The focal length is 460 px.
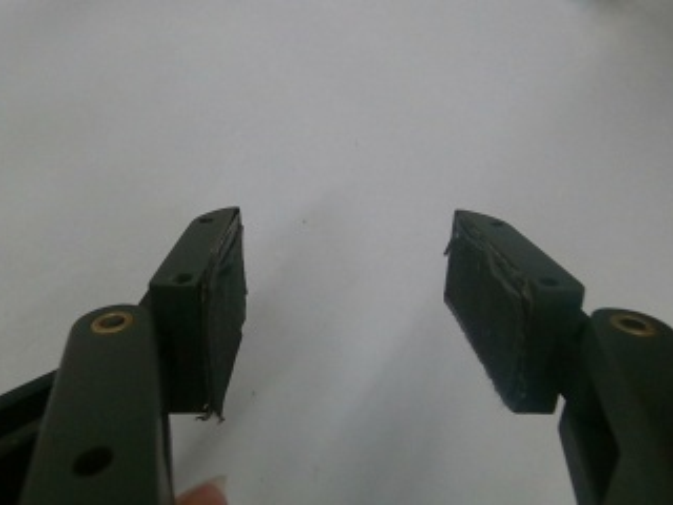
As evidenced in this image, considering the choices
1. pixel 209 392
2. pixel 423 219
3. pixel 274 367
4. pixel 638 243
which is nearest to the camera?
pixel 209 392

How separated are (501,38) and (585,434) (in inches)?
7.49

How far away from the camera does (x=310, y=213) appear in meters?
0.154

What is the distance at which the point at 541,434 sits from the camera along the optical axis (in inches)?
5.80

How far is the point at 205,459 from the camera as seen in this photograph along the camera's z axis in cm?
12.0

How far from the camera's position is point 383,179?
0.166m

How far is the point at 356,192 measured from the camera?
162 millimetres

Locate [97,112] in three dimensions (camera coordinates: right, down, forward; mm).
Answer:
(-79, -47, 148)

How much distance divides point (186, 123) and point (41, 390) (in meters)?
0.107

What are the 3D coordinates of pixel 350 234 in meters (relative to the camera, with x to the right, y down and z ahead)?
(0.004, -0.006, 0.155)

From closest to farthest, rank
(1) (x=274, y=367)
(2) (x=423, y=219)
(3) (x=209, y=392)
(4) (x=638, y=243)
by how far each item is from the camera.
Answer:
(3) (x=209, y=392)
(1) (x=274, y=367)
(2) (x=423, y=219)
(4) (x=638, y=243)

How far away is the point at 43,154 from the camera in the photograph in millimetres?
138

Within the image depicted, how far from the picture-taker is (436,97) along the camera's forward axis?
18.7cm

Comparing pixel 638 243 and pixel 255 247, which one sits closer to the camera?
pixel 255 247

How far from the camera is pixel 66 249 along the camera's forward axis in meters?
0.130

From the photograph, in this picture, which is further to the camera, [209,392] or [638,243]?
[638,243]

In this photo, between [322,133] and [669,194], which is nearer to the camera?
[322,133]

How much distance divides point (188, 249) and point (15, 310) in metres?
0.070

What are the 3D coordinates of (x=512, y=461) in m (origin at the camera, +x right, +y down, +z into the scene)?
(0.054, 0.064, 0.142)

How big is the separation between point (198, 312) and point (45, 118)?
0.359 feet

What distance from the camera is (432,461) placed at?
0.445ft

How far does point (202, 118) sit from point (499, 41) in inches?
5.49

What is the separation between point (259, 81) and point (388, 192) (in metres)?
0.063
